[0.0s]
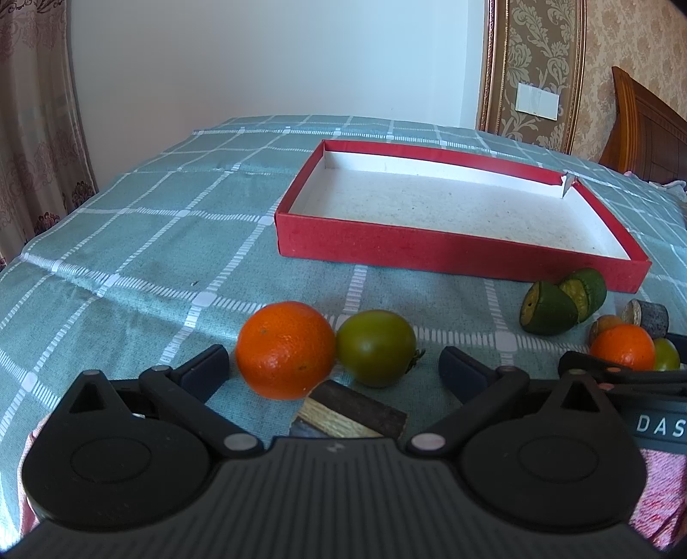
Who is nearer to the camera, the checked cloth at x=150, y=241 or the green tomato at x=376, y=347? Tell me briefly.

Looks like the green tomato.

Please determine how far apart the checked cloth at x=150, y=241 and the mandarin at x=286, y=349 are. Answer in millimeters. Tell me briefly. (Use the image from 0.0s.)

Roughly 191 mm in a straight line.

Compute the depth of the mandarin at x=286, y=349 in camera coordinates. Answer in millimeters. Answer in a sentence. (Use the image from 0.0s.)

It's 120 mm away.

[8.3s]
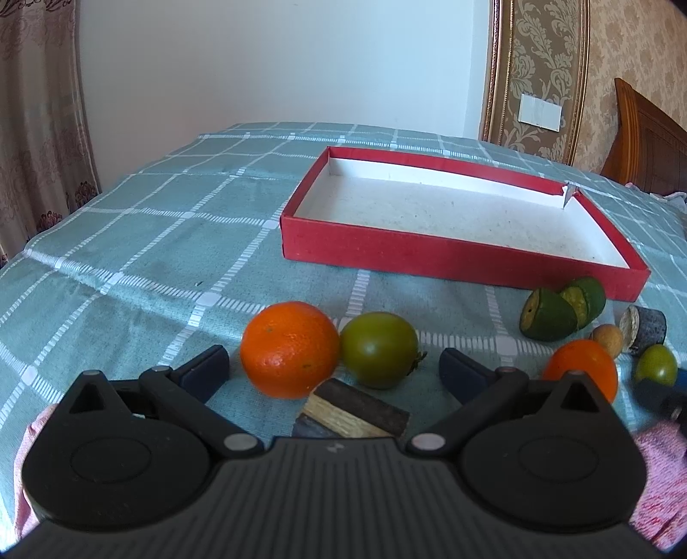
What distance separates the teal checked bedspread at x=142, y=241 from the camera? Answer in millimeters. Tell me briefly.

Depth: 245 mm.

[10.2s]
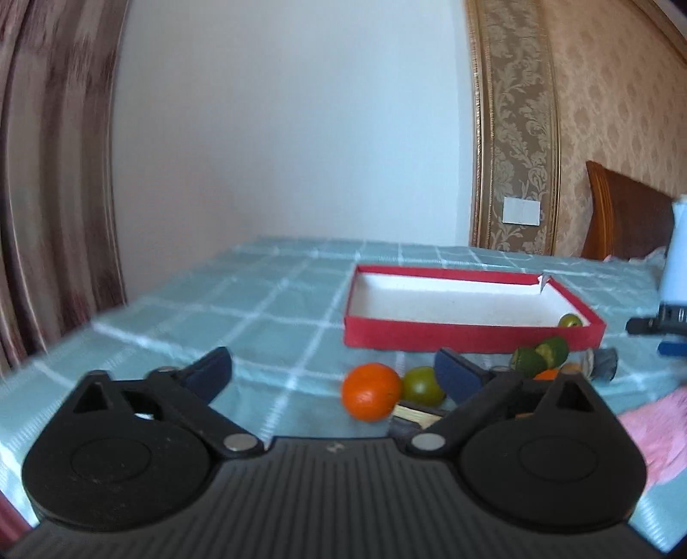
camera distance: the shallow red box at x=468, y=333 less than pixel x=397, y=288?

yes

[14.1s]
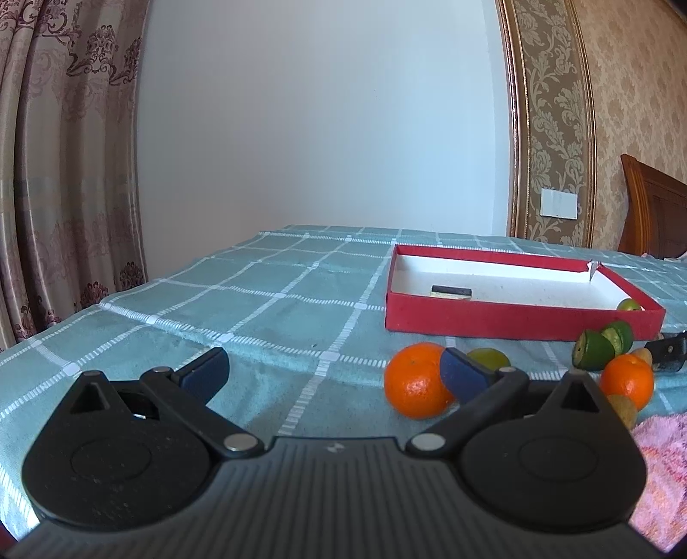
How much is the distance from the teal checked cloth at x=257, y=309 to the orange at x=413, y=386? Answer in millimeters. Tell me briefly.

About 196 mm.

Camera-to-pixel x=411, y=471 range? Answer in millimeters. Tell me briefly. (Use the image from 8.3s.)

Looks like 51 mm.

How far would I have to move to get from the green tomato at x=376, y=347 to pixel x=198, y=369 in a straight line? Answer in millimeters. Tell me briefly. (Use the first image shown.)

Looks like 72 mm.

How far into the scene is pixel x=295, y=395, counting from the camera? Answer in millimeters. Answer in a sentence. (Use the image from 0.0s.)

The depth is 126 mm.

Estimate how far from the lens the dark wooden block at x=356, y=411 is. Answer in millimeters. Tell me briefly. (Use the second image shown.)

About 101 mm from the camera.

